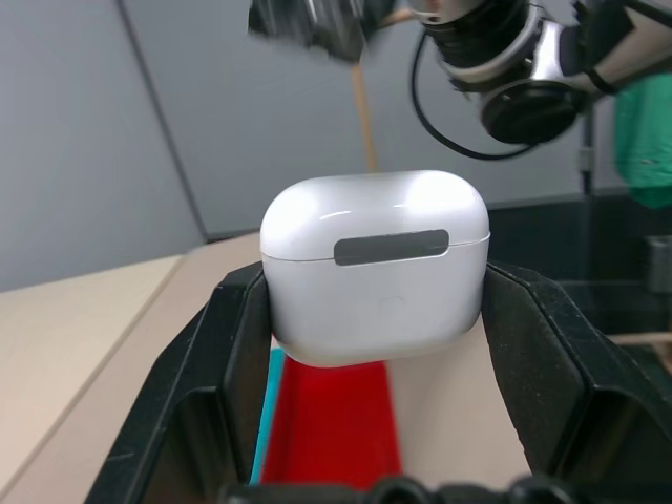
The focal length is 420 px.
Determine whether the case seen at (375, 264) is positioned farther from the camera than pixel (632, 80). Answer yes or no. No
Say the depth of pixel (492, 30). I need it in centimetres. 26.2 centimetres
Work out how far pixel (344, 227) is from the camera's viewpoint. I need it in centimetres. 8.4 centimetres
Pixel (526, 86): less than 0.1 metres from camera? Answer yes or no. No
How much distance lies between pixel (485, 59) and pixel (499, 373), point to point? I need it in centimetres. 25.4 centimetres
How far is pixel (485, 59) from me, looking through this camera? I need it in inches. 10.9 inches
